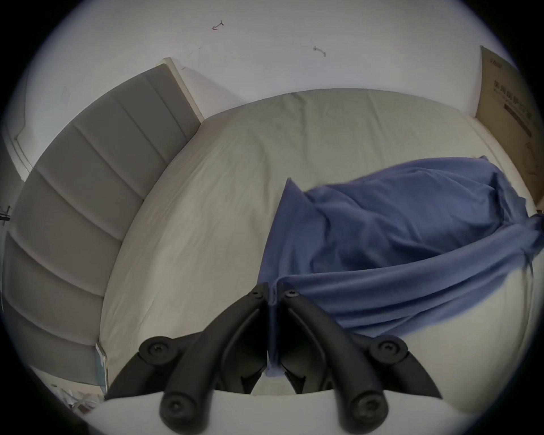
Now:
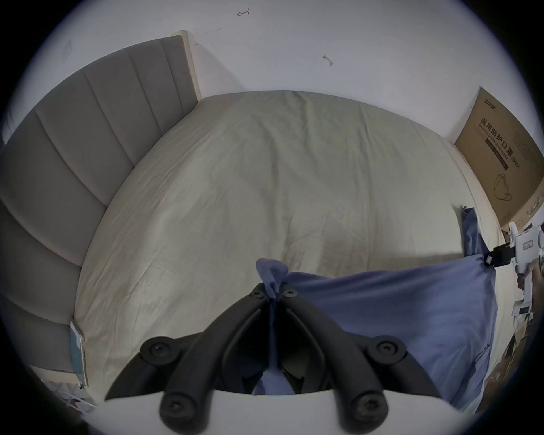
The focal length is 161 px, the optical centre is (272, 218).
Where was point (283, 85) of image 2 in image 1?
[281, 89]
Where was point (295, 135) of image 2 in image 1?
[292, 143]
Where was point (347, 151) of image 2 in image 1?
[355, 151]
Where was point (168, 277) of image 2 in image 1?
[166, 315]
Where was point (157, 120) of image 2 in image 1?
[159, 152]
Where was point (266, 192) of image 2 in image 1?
[256, 222]
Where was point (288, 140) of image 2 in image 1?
[284, 152]
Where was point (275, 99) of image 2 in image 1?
[273, 106]
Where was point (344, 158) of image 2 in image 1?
[352, 161]
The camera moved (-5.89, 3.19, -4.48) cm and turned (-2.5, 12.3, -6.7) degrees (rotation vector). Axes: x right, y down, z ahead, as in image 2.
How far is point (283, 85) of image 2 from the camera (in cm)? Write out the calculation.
In image 1: (281, 89)
Lens distortion: too large to triangulate
Depth by eye ≈ 54.5 cm
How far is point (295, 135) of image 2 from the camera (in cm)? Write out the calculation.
In image 1: (292, 143)
Lens distortion: too large to triangulate
Depth by eye ≈ 34.3 cm
